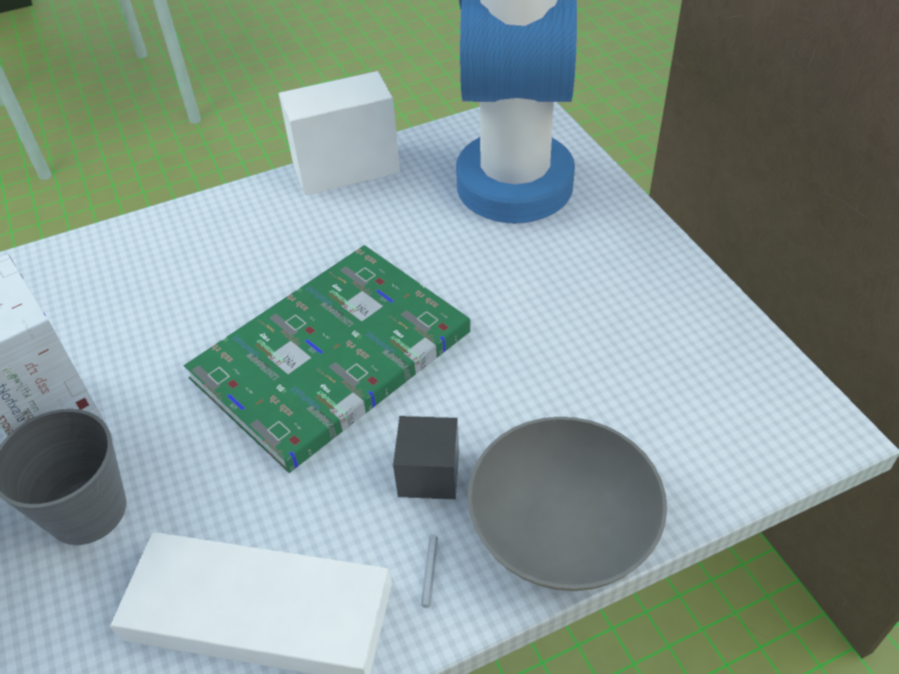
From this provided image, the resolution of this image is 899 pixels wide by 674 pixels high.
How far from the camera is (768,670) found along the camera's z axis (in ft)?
4.155

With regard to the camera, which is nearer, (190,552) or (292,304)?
(190,552)

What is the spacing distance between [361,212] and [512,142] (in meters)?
0.186

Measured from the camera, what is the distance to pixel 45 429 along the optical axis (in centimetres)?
70.4

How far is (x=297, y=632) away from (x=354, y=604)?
44mm

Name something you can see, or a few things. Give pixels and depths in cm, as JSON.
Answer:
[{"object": "box", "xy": [255, 606], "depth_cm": 64.2}]

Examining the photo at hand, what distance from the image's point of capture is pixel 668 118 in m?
1.253

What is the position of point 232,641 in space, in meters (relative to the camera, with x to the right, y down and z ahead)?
(-0.153, 0.215, 0.625)

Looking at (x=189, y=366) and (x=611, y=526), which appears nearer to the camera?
(x=611, y=526)

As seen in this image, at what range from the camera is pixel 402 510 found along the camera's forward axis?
2.365 ft

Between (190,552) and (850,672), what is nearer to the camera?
(190,552)

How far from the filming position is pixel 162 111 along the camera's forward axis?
2.257 meters

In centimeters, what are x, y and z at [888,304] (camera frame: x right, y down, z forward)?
(48.7, -3.6, 98.4)

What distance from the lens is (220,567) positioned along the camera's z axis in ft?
2.177

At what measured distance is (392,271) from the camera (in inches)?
34.62

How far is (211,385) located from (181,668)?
0.249 metres

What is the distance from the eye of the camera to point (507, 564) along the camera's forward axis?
2.085 ft

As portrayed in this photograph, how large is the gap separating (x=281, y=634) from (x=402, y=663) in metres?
0.089
